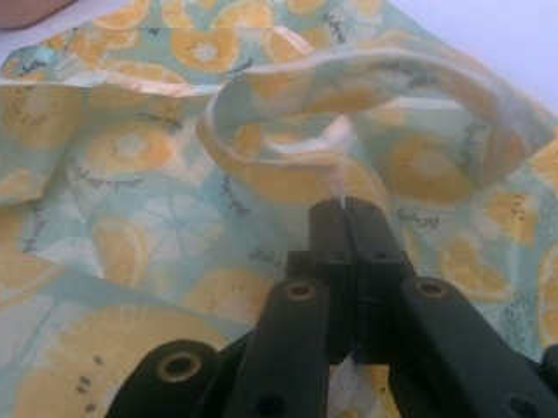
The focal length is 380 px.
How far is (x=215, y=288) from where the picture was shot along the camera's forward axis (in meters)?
0.168

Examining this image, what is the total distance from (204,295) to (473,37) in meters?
0.234

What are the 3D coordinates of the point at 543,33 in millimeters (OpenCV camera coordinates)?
(175, -116, 236)

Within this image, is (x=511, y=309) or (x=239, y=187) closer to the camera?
(x=511, y=309)

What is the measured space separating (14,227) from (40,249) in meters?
0.020

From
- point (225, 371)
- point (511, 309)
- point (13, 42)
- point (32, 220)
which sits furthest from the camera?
point (13, 42)

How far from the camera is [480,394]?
46 mm

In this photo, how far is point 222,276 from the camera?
0.171 m

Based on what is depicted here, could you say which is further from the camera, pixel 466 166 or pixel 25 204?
pixel 25 204

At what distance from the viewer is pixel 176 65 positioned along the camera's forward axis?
23.0 centimetres

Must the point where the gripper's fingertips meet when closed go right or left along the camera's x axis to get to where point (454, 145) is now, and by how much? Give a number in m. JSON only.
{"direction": "right", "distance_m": 0.054}

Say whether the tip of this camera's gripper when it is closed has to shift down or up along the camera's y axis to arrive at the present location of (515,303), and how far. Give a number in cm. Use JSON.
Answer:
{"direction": "down", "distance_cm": 2.6}

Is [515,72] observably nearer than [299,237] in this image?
No

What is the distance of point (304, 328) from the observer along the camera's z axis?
0.061 meters

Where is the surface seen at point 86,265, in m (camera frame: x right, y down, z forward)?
(-0.087, 0.026, 0.178)

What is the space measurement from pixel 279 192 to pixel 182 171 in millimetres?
61

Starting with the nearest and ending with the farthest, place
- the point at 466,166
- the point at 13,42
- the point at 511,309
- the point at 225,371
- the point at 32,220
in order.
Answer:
the point at 225,371 < the point at 511,309 < the point at 466,166 < the point at 32,220 < the point at 13,42

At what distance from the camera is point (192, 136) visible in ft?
0.653

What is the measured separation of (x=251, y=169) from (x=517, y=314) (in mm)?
112

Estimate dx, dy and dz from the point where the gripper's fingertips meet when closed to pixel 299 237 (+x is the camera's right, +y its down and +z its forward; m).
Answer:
(-0.009, 0.005, 0.044)

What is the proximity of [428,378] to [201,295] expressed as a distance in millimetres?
125

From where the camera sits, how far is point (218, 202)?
18.1 cm

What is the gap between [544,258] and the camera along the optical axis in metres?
0.129

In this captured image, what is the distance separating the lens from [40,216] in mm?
192

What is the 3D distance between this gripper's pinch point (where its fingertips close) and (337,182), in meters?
0.028

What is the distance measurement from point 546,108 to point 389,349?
0.656 ft

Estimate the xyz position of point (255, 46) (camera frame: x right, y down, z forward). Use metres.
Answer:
(-0.014, -0.097, 0.227)
